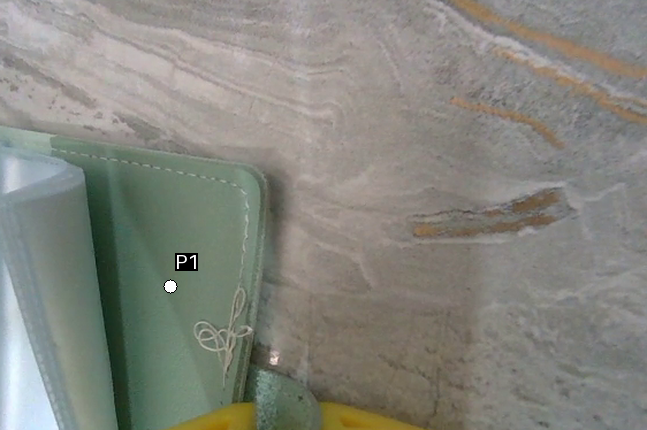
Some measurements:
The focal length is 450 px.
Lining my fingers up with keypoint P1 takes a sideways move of 2.5 centimeters to the left.
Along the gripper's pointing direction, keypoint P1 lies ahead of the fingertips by 1.6 centimeters.
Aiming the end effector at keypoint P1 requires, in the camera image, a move up.
